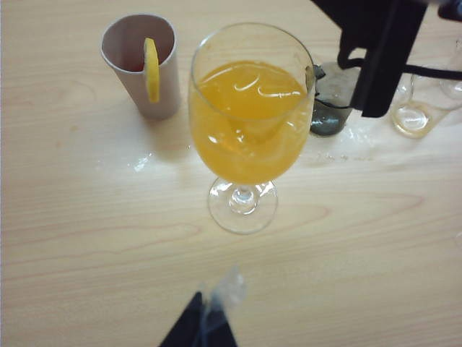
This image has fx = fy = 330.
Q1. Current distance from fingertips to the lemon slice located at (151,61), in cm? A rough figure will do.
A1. approximately 23 cm

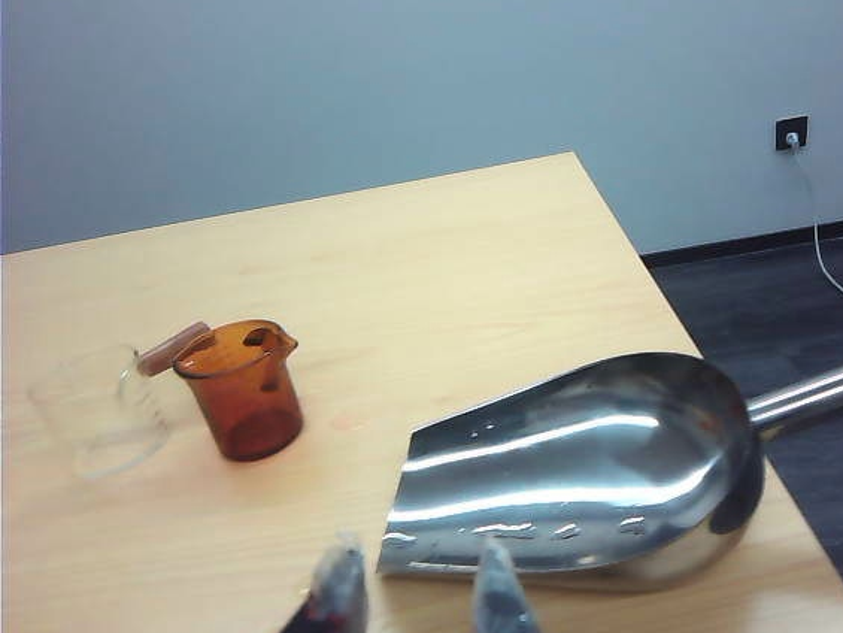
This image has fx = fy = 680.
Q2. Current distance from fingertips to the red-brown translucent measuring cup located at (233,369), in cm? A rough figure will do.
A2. approximately 29 cm

